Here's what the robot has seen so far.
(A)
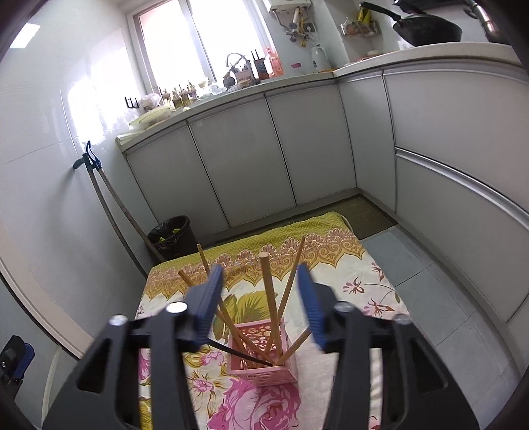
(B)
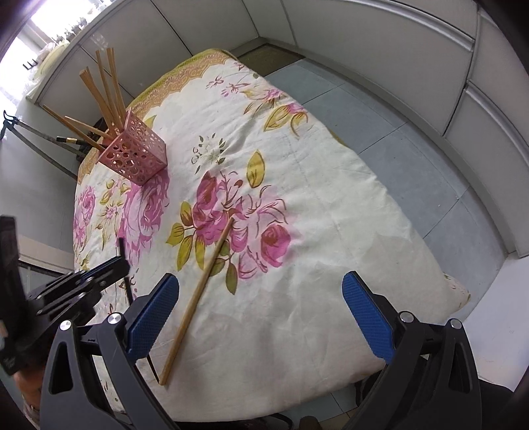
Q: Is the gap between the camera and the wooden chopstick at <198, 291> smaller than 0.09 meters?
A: no
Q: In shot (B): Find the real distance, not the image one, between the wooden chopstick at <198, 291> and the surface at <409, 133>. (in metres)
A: 0.709 meters
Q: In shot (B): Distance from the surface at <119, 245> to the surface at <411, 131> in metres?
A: 0.821 meters
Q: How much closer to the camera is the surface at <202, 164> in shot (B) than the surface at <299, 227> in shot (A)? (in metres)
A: 0.304 meters
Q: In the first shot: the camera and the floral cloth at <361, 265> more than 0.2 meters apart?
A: yes
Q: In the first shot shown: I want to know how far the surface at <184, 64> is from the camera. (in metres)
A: 1.237 meters
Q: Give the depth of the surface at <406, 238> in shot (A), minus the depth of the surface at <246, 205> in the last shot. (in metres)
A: 0.559 meters
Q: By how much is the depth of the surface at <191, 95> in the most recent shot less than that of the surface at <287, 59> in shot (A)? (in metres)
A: 0.833 meters
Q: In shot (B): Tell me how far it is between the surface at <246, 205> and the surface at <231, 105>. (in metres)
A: 0.188 meters
